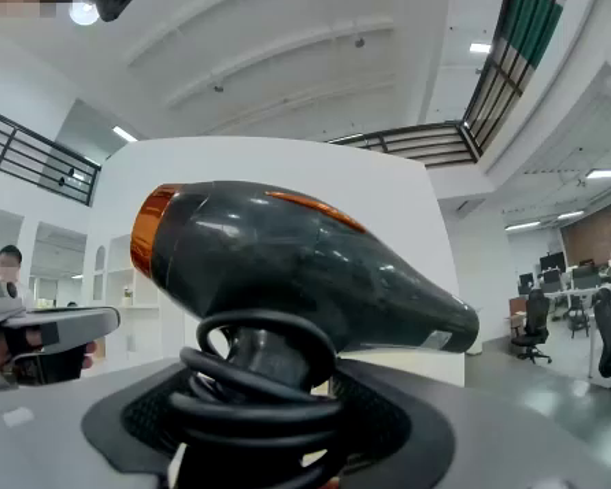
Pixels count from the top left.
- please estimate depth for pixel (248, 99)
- Around 163.4 inches.
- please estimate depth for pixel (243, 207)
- Around 3.3 inches.
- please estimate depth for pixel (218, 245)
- Around 3.1 inches.
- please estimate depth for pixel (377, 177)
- Around 54.4 inches.
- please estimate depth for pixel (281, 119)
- Around 191.8 inches.
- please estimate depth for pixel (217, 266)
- Around 3.1 inches.
